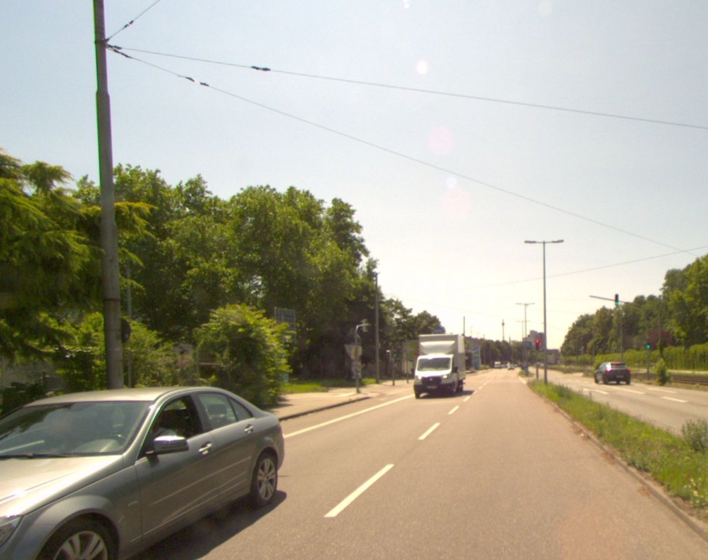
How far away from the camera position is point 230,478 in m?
5.64

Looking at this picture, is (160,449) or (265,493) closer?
(160,449)

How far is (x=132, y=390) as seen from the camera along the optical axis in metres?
15.7

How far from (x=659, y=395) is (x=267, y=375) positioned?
54.9ft

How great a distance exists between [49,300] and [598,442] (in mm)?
12020

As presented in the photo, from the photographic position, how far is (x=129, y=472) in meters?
4.55

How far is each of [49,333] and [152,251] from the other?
3949 cm

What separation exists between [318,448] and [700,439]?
7849 mm

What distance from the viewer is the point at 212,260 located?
2114 inches

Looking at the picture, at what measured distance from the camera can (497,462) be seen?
26.8ft

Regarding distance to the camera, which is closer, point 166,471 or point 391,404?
point 166,471

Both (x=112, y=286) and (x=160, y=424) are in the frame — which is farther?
(x=112, y=286)

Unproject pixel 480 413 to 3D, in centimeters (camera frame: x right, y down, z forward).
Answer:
(421, 439, 1695)

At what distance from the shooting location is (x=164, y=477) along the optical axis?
479 cm

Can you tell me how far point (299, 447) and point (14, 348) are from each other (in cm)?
668

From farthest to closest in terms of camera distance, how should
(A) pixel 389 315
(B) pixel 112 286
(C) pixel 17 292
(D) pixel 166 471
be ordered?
(A) pixel 389 315
(B) pixel 112 286
(C) pixel 17 292
(D) pixel 166 471

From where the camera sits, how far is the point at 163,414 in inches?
211

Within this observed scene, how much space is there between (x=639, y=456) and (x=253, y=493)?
17.0 feet

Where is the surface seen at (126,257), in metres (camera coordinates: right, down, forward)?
(-5.37, -0.40, 15.72)

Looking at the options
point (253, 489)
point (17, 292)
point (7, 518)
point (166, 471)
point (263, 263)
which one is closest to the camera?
point (7, 518)

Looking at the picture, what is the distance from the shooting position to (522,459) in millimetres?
8434

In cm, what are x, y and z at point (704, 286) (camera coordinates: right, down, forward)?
(4239, 1, 5721)

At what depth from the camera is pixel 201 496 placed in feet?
16.9
